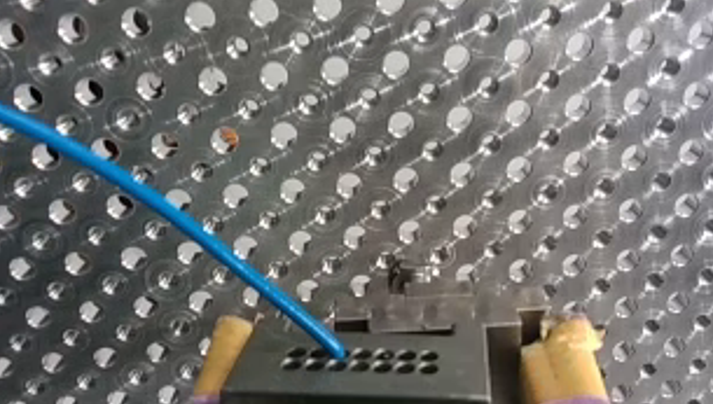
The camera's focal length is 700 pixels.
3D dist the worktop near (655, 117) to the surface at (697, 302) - 7.9 cm.
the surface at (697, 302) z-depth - 26.8 cm.
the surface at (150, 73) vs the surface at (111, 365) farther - The surface at (111, 365).
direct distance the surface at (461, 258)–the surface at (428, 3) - 9.2 cm.
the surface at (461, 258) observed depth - 26.0 cm.
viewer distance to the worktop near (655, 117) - 24.3 cm.
